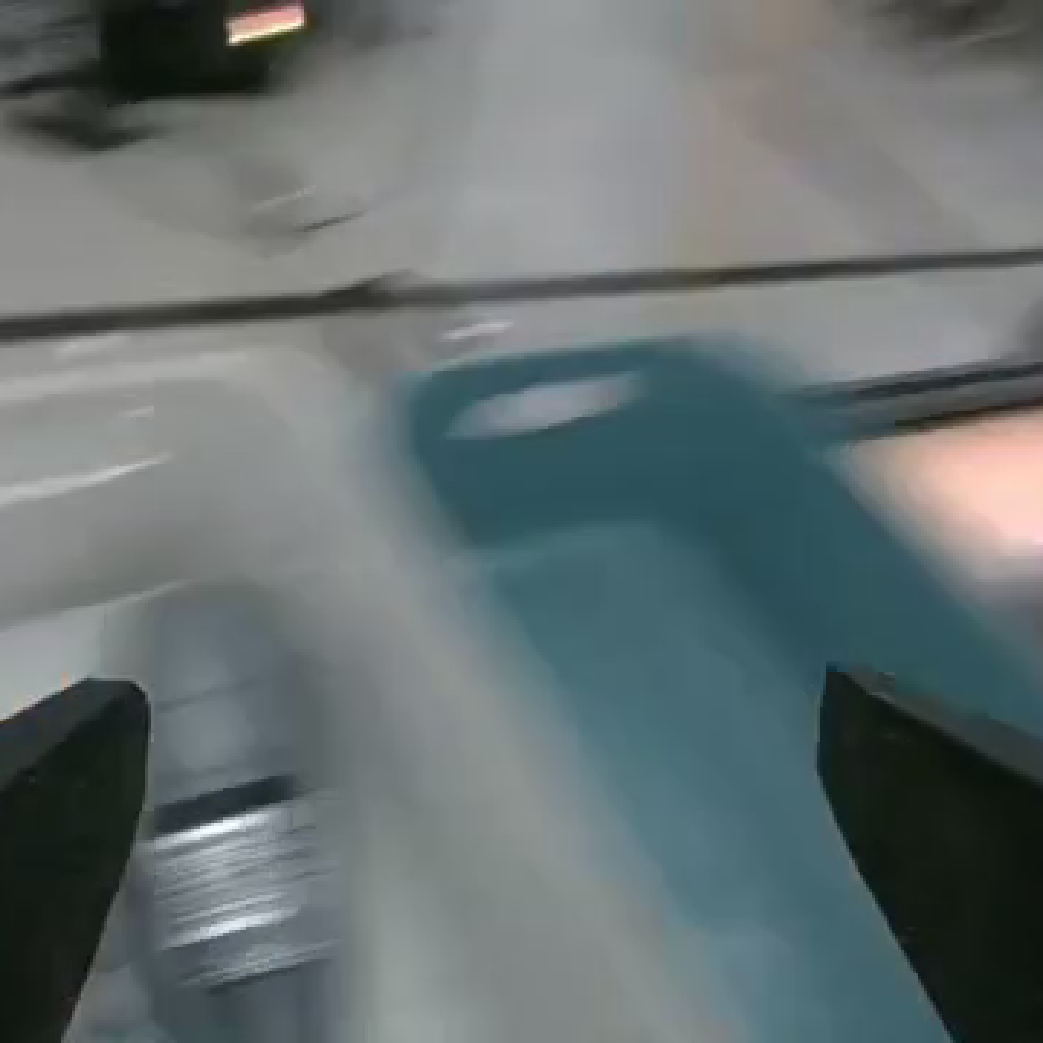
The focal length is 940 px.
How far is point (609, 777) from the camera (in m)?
0.269
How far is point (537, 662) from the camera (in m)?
0.289
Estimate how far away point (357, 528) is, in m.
0.219
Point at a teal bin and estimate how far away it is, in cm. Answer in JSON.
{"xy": [690, 569], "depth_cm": 31.6}
